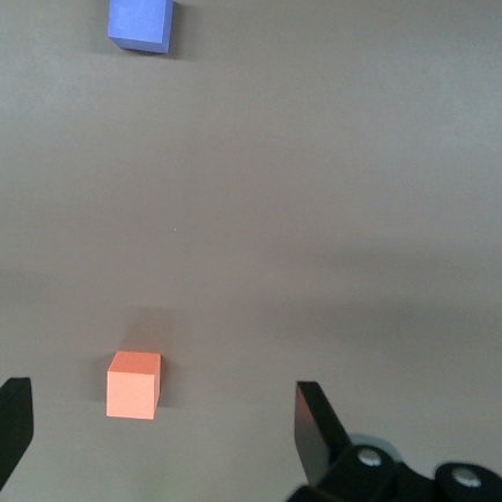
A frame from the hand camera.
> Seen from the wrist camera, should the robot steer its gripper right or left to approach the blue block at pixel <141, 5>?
left
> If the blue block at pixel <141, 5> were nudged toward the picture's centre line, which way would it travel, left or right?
right
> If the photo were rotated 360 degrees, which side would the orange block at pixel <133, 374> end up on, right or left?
left
